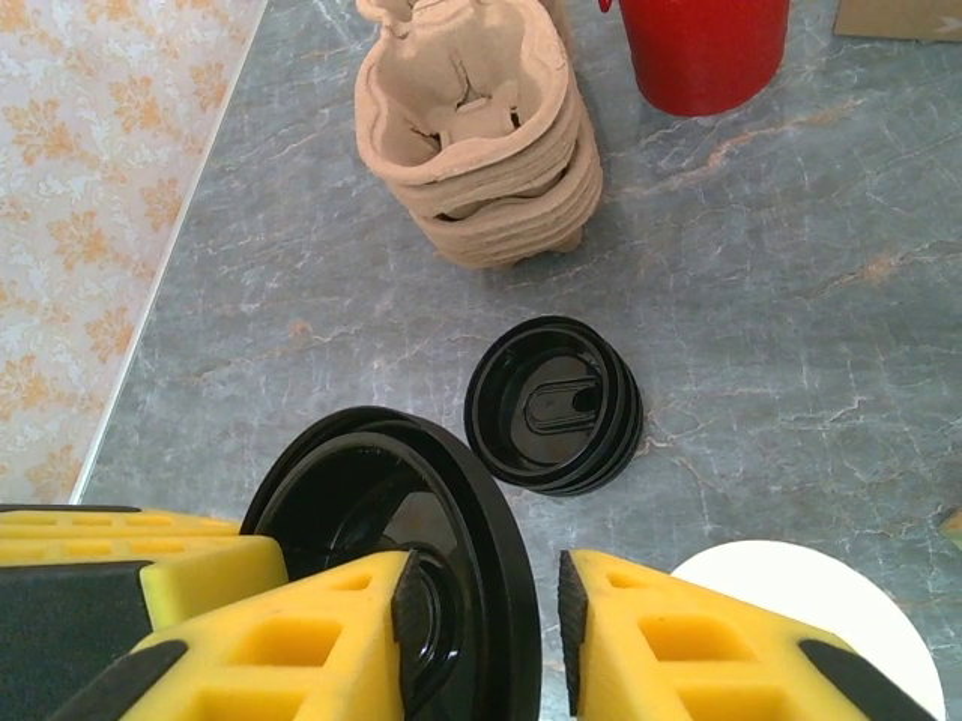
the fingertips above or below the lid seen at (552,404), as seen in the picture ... below
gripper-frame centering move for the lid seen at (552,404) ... right 3.4 cm, down 8.5 cm
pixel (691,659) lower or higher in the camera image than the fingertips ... lower
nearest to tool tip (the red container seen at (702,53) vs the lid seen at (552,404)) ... the lid
